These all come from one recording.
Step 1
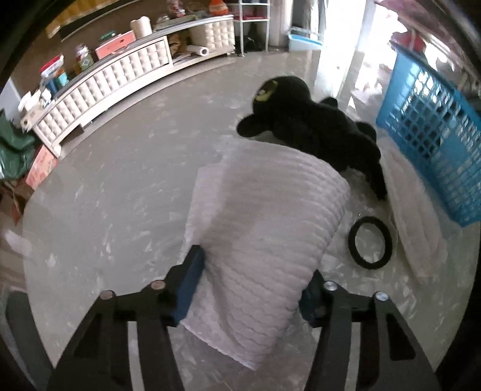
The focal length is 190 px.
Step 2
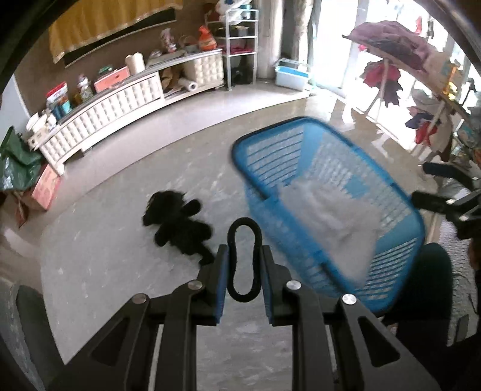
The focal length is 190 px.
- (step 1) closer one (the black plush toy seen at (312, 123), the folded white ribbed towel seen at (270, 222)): folded white ribbed towel
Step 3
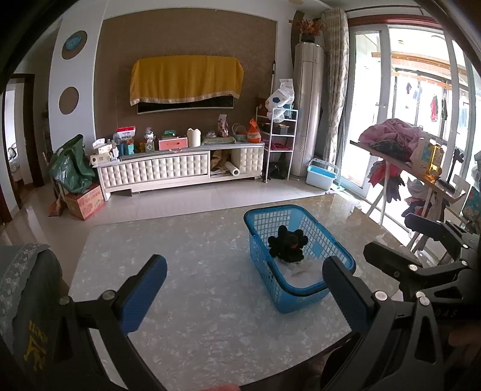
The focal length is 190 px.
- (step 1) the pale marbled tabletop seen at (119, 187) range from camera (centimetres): 16.2
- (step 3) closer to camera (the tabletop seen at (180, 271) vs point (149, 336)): point (149, 336)
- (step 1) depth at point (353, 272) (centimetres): 12.2
